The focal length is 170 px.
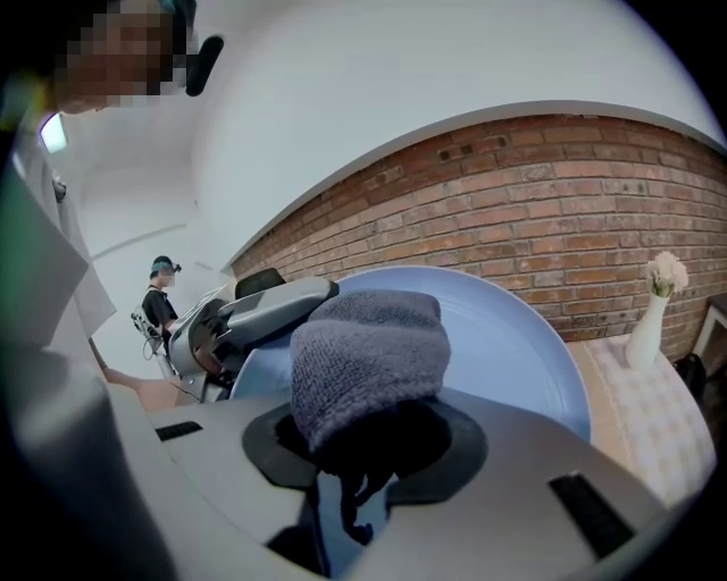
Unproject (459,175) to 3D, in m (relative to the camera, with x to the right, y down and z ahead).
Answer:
(0.314, -0.401, 0.479)

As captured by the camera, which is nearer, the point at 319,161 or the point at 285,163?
the point at 319,161

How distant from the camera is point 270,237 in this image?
119.1 centimetres

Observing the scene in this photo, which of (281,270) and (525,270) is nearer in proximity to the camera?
(525,270)

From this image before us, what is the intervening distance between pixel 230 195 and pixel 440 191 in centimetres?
147.6

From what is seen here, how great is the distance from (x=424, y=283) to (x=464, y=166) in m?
0.582

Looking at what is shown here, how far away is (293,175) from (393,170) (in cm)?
45.2

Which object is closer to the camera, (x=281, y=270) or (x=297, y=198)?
(x=297, y=198)

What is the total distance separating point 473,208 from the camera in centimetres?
50.1

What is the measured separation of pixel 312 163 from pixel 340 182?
0.159 metres

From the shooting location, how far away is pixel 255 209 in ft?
2.983

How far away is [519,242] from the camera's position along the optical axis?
0.457 metres

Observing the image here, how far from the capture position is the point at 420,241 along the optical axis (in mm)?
644

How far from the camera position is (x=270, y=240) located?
1.204 m

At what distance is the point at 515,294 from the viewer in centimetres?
52.0

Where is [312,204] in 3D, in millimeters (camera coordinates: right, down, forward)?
(-299, -480, 857)

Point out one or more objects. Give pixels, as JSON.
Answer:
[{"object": "cloth", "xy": [365, 356]}]

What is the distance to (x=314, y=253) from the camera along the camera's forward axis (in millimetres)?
998
